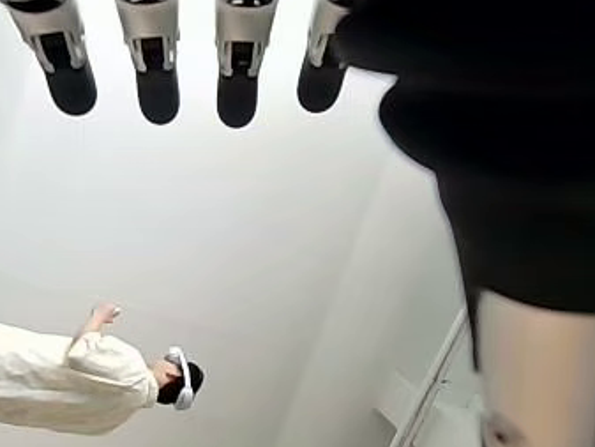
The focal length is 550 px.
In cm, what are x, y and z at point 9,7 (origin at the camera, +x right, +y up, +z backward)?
(-6.7, 5.0, -12.3)

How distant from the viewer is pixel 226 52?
0.164 m

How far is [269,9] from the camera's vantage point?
14.3 cm

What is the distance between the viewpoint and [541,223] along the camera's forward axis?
0.190 ft

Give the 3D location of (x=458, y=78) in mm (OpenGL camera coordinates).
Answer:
(15, 14, -56)

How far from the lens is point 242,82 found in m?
0.177

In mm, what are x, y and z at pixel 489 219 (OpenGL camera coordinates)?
(20, 0, -61)

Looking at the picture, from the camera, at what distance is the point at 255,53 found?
166 mm

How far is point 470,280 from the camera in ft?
0.228

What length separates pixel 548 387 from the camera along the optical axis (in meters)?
0.068

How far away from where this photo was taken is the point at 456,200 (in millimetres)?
63

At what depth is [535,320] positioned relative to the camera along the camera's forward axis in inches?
2.50
